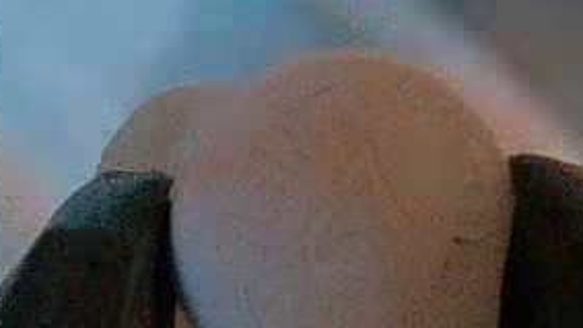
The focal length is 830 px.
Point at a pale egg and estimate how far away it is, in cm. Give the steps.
Pixel: (338, 225)
Opposite edges: (177, 276), (511, 192)
Size in the image = sqrt((511 - 177)^2 + (276 - 192)^2) = 344 px
True size ≈ 3.6 cm
Depth = focal length * true size / size in the image = 830 * 3.6 / 344 = 8.7 cm
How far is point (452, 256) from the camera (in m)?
0.085
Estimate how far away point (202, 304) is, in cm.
8.5
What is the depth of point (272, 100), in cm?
8.7
